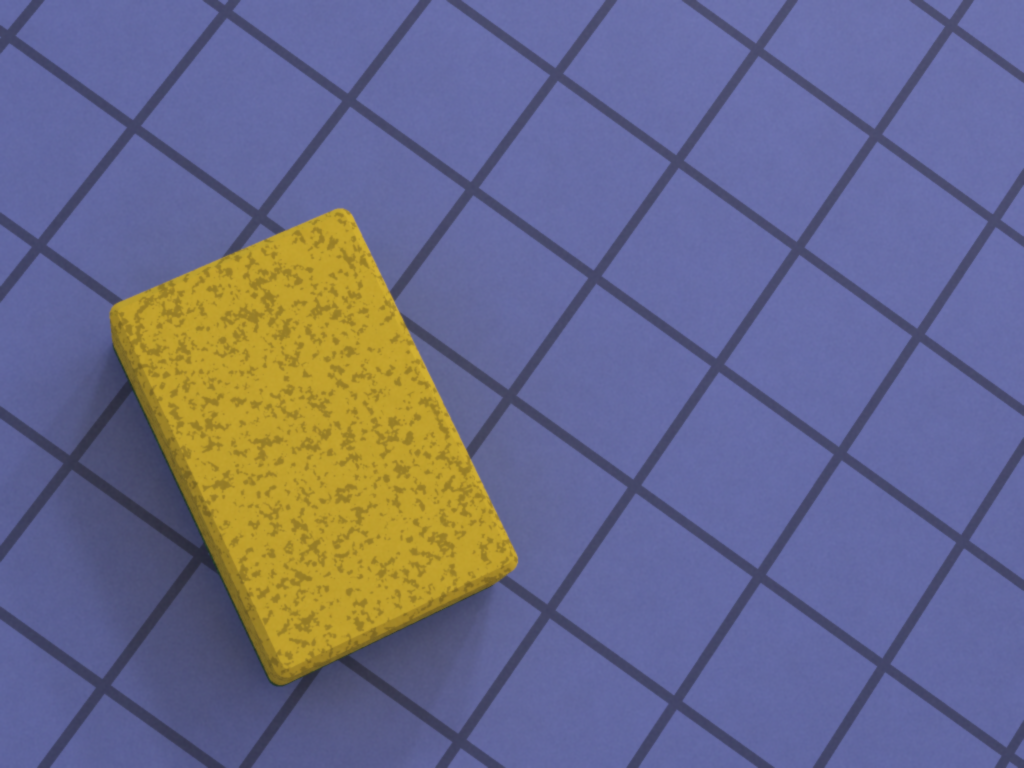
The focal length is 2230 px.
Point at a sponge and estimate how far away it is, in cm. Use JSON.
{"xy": [310, 445], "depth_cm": 54.7}
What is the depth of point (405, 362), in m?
0.555
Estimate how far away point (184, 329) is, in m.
0.548
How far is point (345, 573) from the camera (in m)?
0.542
